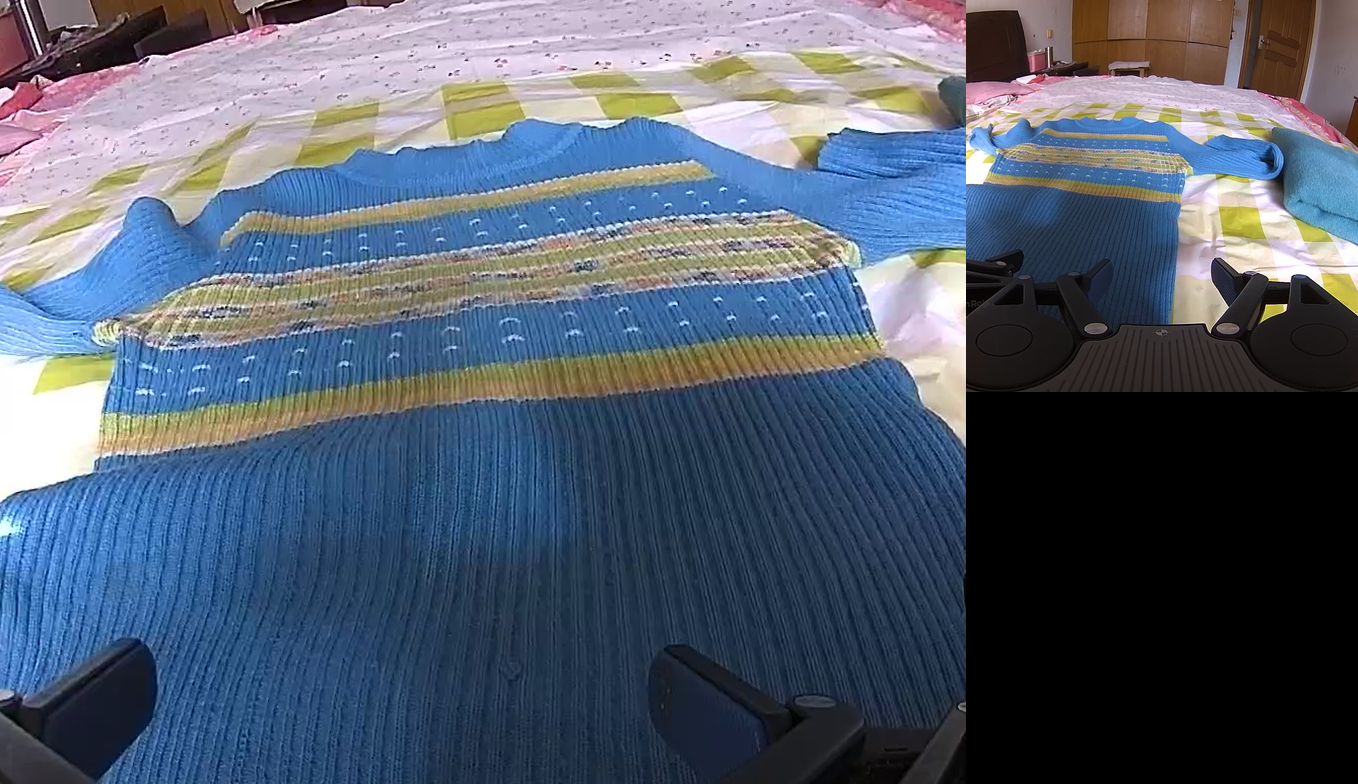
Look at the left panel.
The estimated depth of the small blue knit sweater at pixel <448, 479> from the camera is 238 mm.
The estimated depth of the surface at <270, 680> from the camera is 193 mm.
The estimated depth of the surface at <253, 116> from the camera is 704 mm.
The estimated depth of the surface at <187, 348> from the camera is 319 mm.
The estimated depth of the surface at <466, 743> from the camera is 172 mm.
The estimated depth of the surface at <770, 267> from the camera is 322 mm.
